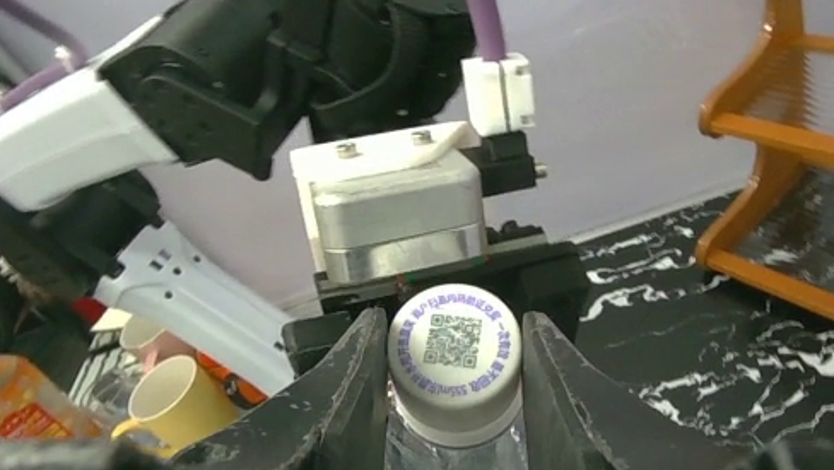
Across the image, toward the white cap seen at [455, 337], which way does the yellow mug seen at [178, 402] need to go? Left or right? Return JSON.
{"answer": "right"}
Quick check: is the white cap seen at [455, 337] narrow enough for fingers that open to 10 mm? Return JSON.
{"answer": false}
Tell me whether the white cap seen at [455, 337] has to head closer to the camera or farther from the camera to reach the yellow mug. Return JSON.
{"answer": "farther"}
